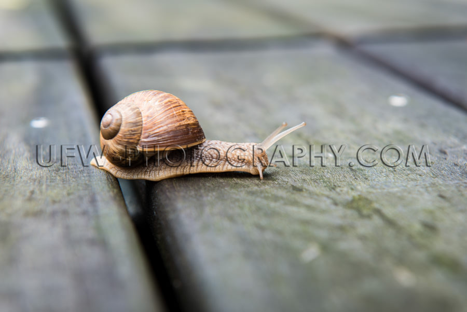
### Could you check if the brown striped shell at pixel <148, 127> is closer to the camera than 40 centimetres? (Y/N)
Y

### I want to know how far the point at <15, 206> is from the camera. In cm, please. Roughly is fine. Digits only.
17

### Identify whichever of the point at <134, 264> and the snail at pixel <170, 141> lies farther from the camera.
snail at pixel <170, 141>

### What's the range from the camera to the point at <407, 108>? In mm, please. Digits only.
254

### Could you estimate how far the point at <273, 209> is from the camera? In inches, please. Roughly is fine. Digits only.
7

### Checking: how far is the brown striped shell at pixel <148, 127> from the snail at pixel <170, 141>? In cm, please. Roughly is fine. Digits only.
1

